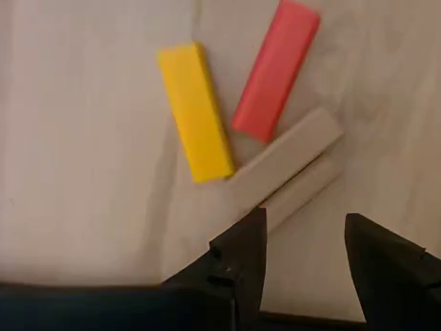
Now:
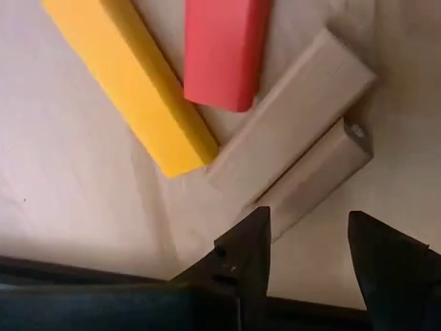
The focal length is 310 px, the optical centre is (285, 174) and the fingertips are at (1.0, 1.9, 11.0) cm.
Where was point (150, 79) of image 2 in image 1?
[211, 112]
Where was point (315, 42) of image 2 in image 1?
[314, 111]
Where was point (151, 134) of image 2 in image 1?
[196, 148]
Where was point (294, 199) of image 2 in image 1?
[282, 206]
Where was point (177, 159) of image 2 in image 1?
[210, 167]
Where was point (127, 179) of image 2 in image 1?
[142, 188]
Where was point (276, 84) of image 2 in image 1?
[290, 128]
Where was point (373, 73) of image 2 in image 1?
[342, 131]
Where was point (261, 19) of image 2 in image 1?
[285, 96]
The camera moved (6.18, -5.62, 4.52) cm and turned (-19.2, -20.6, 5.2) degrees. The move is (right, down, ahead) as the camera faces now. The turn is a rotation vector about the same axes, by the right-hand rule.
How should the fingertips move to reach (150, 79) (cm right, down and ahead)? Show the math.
In image 1: (211, 112)
Lens distortion: small
With the camera's turn undone = (211, 112) rotated by (19.2, 20.6, -5.2) degrees = (312, -3)
Shift in x = 312 − 150 = 162 px
Pixels from centre = 312 − 285 = 27 px
Depth = (focal length × move right − pixels from centre × move ahead) / shift = (310 × 6.18 − 27 × 4.52) / 162 = (1915.8 − 122.04) / 162 = 1793.76 / 162 = 11.1 cm
Right of the camera = (x − centre x) × depth / focal length = (150 − 285) × 11.1 / 310 = -4.8 cm
Down from the camera = (y − centre y) × depth / focal length = (79 − 174) × 11.1 / 310 = -3.4 cm
Offset = (right, down, depth) − fingertips = (-4.8, -3.4, 11.1) − (1.0, 1.9, 11.0) = (-5.8, -5.3, 0.1) cm
Is that point where the fingertips would close? no
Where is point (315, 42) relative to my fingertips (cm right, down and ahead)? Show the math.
In image 1: (314, 111)
Lens distortion: small
With the camera's turn undone = (314, 111) rotated by (19.2, 20.6, -5.2) degrees = (438, -35)
Shift in x = 438 − 315 = 123 px
Pixels from centre = 438 − 285 = 153 px
Depth = (focal length × move right − pixels from centre × move ahead) / shift = (310 × 6.18 − 153 × 4.52) / 123 = (1915.8 − 691.56) / 123 = 1224.24 / 123 = 10.0 cm
Right of the camera = (x − centre x) × depth / focal length = (315 − 285) × 10.0 / 310 = 1.0 cm
Down from the camera = (y − centre y) × depth / focal length = (42 − 174) × 10.0 / 310 = -4.3 cm
Offset = (right, down, depth) − fingertips = (1.0, -4.3, 10.0) − (1.0, 1.9, 11.0) = (0.0, -6.2, -1.0) cm
Is that point where the fingertips would close? no
